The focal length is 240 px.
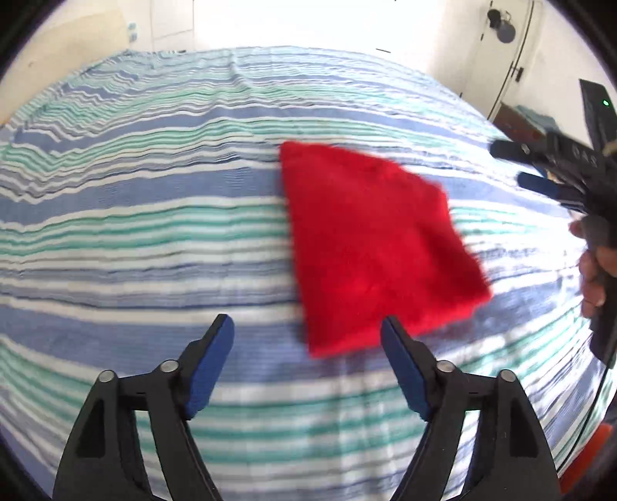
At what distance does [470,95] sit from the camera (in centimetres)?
200.7

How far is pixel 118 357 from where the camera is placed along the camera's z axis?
161mm

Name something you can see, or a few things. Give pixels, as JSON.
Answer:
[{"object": "red cloth", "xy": [370, 246]}, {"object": "striped bed", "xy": [154, 215]}]

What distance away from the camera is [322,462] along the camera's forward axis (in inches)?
5.33

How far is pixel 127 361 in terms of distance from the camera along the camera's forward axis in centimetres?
16.2

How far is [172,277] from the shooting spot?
0.713ft

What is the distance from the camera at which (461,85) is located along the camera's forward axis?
2.03m

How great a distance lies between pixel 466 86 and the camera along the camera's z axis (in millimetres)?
2004
